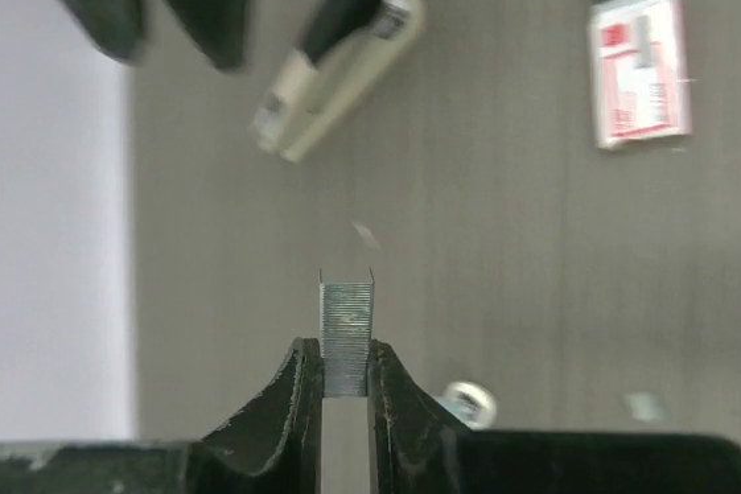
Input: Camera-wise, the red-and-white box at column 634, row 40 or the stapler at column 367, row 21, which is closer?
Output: the red-and-white box
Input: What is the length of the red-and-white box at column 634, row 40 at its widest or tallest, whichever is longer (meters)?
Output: 0.067 meters
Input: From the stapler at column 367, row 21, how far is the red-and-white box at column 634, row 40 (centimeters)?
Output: 14.9 centimeters
